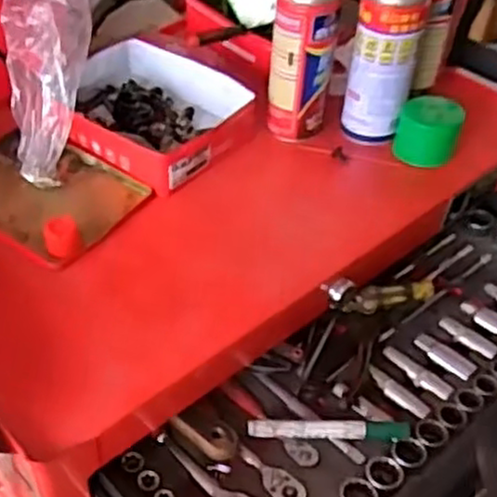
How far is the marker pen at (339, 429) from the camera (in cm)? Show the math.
Edge pixels: (247, 430), (411, 431)
Actual size parallel to the image plane ≈ 15.2 cm
Size in pixels = √((411 - 247)² + (431 - 430)²) = 164 px
Focal length ≈ 710 px
Depth = focal length · actual size / size in pixels = 710 · 15.2 / 164 = 65.8 cm
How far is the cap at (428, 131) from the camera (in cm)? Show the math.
Edge pixels: (394, 132), (461, 131)
Actual size parallel to the image plane ≈ 7.2 cm
Size in pixels = √((461 - 394)² + (132 - 131)²) = 67 px
Depth = focal length · actual size / size in pixels = 710 · 7.2 / 67 = 76.3 cm
